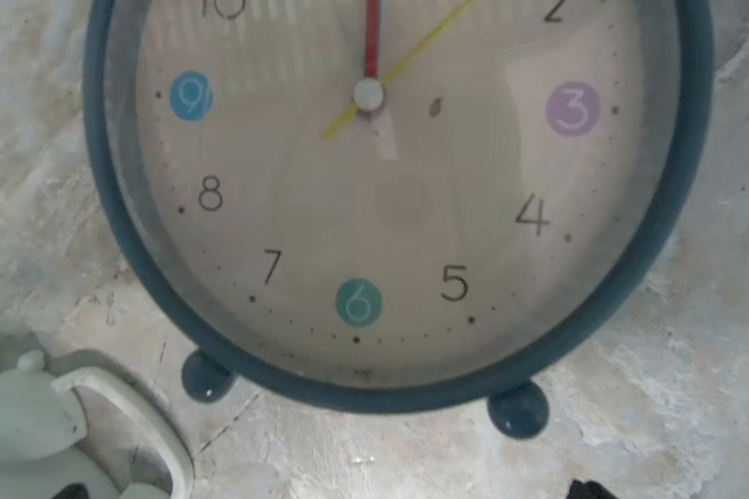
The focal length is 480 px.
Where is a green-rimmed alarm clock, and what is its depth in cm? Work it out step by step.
Position in the image: (401, 54)
Edge pixels: (86, 128), (705, 128)
Span in the image = 705 - 86 = 619 px
Real span: about 14.2 cm
Distance from the camera = focal length * real span / span in the image = 480 * 14.2 / 619 = 11.0 cm
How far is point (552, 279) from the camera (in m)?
0.110
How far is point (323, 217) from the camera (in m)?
0.121
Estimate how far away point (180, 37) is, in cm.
12.4
